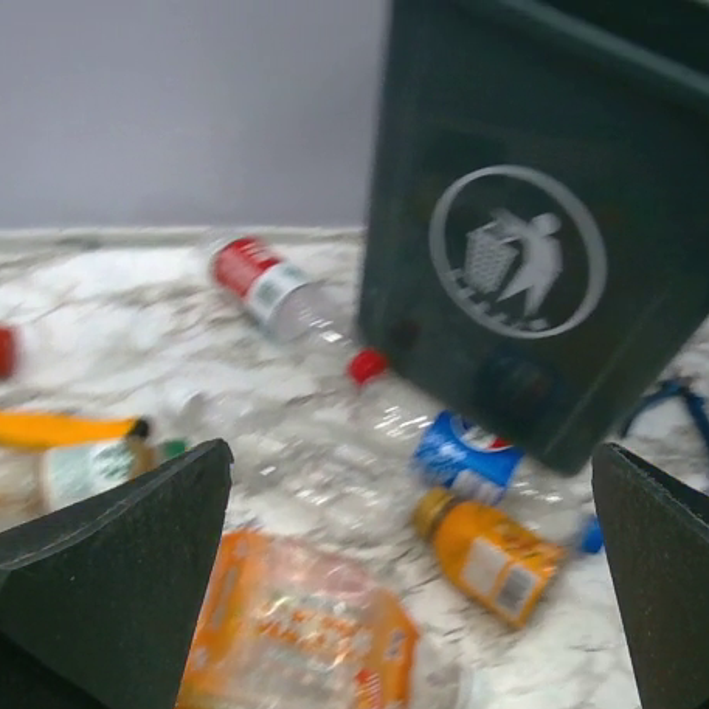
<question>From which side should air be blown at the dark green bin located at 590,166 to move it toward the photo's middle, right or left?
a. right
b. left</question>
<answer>a.</answer>
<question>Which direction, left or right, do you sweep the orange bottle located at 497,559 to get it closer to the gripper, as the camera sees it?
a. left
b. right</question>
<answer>a.</answer>
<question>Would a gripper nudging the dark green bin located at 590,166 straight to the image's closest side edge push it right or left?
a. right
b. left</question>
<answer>a.</answer>
